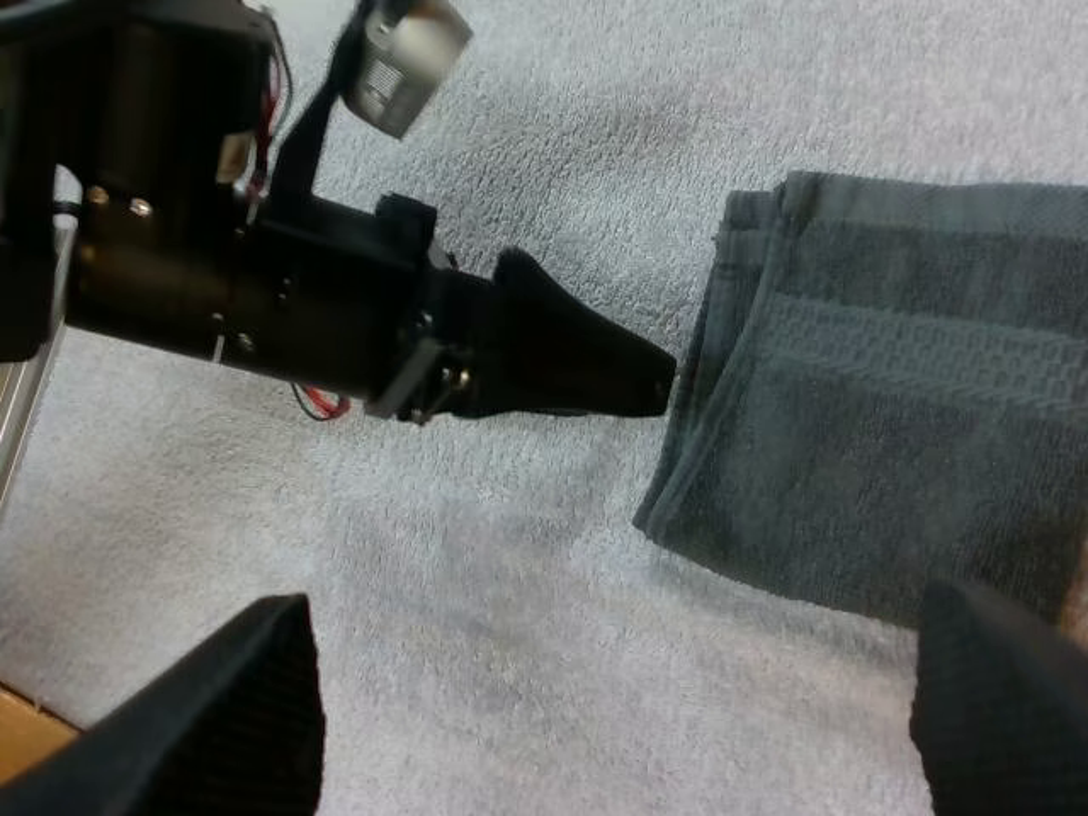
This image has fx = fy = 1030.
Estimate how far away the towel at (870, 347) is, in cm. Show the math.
True size ≈ 16.8 cm
Edge pixels: (856, 613), (879, 178)
Apparent size = √((879 − 856)² + (613 − 178)²) = 436 px
Distance = focal length × true size ÷ apparent size = 1030 × 16.8 ÷ 436 = 39.7 cm
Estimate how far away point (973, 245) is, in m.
0.38
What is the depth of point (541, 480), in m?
0.45
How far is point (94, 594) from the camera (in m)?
0.56
